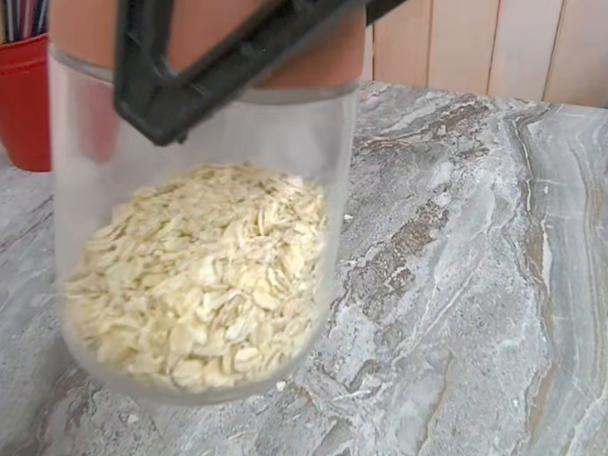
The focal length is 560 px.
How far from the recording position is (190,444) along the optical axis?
33.6cm

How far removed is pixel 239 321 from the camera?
154 mm

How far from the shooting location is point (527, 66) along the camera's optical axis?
581 millimetres

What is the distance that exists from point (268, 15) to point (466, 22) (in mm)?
525

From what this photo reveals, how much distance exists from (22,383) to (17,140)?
0.659ft

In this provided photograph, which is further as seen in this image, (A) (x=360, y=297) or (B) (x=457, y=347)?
(A) (x=360, y=297)

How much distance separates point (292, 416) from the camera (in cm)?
34.0

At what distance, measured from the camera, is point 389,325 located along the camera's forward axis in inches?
14.77

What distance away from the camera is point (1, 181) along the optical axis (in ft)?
1.674

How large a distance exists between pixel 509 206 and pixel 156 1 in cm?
38.3

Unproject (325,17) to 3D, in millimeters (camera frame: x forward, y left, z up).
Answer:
(100, -4, 37)

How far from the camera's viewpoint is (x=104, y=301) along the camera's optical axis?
0.155 meters

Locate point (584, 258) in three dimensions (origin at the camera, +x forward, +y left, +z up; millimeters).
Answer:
(396, -209, -21)

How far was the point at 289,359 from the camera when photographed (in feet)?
0.537

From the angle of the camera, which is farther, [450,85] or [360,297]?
[450,85]

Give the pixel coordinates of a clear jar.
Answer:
(254, 144)

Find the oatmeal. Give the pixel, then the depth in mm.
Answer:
[202,281], 150 mm

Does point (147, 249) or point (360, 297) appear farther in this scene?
point (360, 297)

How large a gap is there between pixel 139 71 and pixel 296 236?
58 mm
